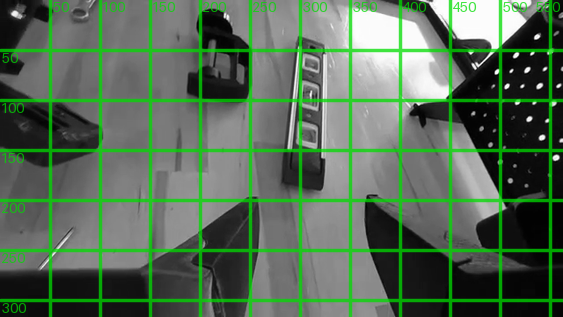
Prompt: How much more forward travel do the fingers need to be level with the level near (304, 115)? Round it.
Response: Along where the gripper points, the separation between its tips and the level near (304, 115) is 8 inches.

